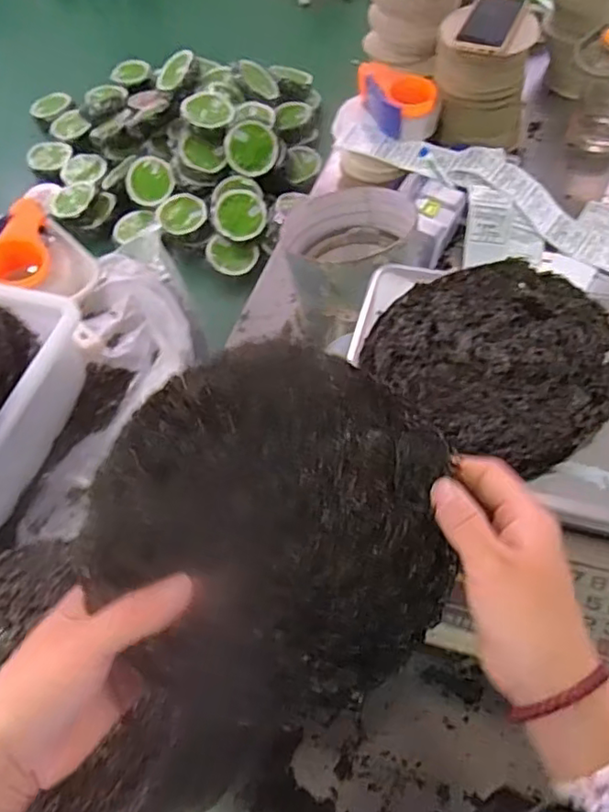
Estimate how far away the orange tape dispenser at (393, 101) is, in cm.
102.0
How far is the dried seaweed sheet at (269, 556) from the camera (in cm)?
32.4
